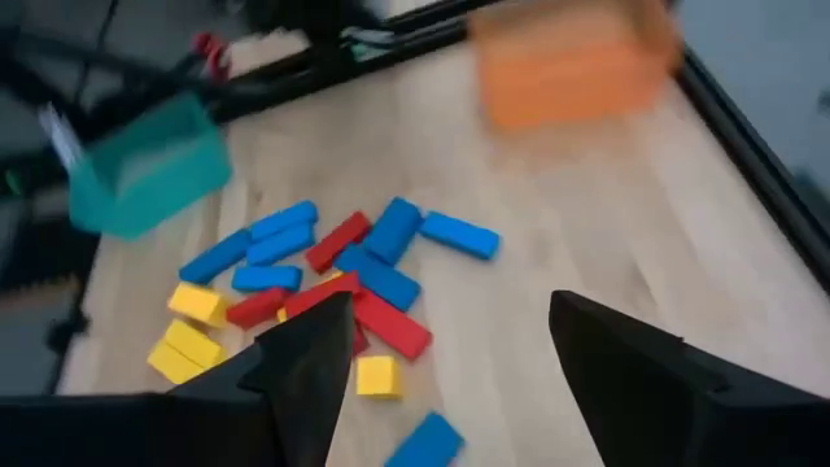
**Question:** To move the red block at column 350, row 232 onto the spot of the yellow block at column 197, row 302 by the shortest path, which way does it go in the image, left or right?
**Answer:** left

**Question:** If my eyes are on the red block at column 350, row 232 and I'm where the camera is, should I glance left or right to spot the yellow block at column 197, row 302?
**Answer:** left

